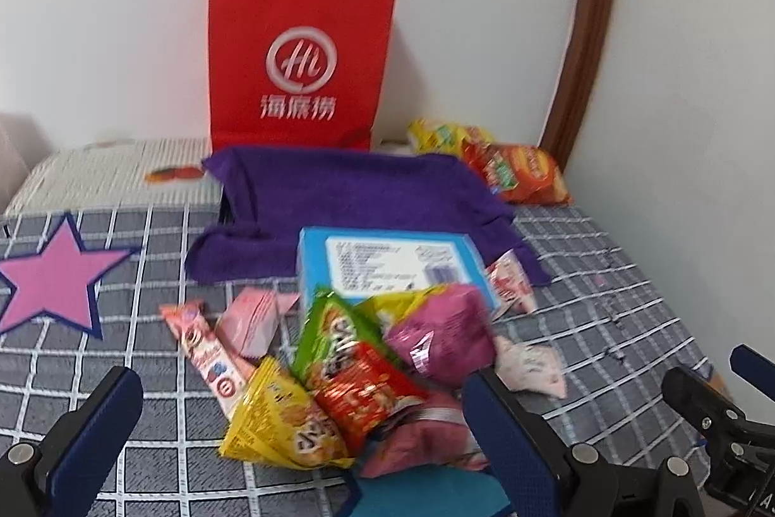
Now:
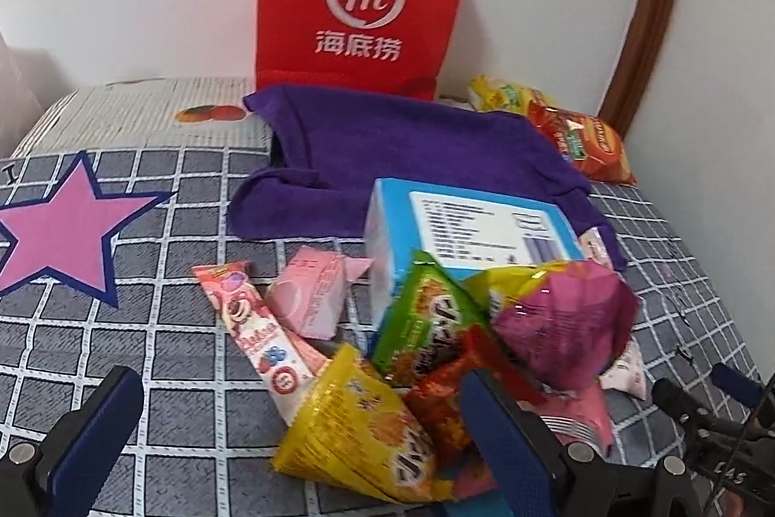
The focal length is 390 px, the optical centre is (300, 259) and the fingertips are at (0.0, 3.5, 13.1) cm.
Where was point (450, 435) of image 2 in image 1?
[352, 424]
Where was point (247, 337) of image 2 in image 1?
[198, 357]
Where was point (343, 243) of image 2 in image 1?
[280, 282]
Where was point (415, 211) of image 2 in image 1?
[329, 254]
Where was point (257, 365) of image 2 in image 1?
[206, 377]
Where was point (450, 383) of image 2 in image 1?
[349, 384]
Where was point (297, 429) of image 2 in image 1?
[235, 423]
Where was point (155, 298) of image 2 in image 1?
[130, 331]
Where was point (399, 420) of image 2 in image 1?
[305, 410]
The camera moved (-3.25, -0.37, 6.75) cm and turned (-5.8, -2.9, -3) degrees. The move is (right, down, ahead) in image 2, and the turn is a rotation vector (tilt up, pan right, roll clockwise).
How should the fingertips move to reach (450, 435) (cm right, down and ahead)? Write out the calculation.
In image 1: (352, 424)
Lens distortion: too large to triangulate
Estimated depth ≈ 16.0 cm
Right of the camera ≈ 7.0 cm
Down from the camera ≈ 8.3 cm
From the fingertips = (right, down, depth) - fingertips = (7.0, 8.3, 16.0) - (0.0, 3.5, 13.1) = (7.0, 4.8, 2.9) cm
If I closed now, would that point be between the fingertips? no
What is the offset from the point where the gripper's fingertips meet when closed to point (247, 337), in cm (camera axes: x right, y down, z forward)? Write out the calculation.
In image 1: (198, 357)
Lens distortion: too large to triangulate
Estimated depth ≈ 20.5 cm
Right of the camera ≈ -2.9 cm
Down from the camera ≈ 4.2 cm
From the fingertips = (right, down, depth) - fingertips = (-2.9, 4.2, 20.5) - (0.0, 3.5, 13.1) = (-2.9, 0.7, 7.4) cm
If I closed now, would that point be between the fingertips? no
